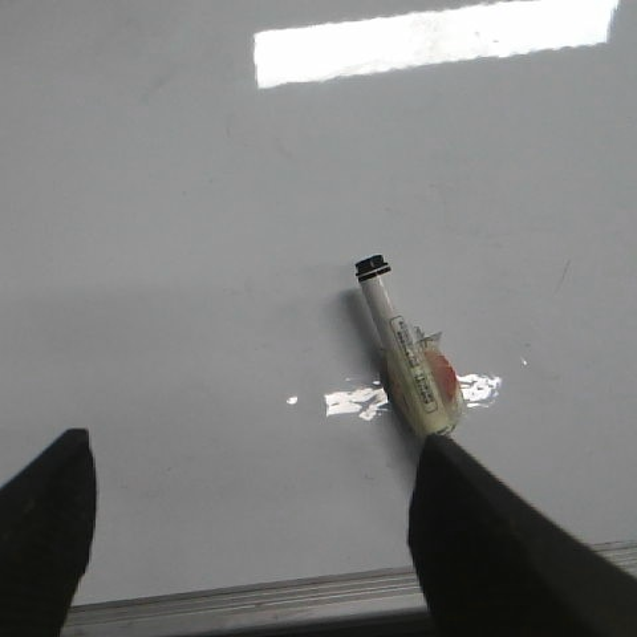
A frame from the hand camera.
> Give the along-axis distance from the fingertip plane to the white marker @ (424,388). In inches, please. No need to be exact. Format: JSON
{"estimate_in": 6}
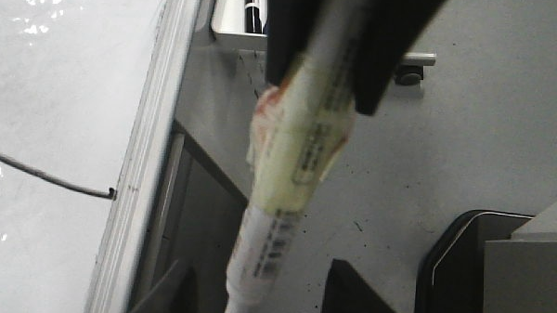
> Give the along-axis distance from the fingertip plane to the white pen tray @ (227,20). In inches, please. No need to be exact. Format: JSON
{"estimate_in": 14}
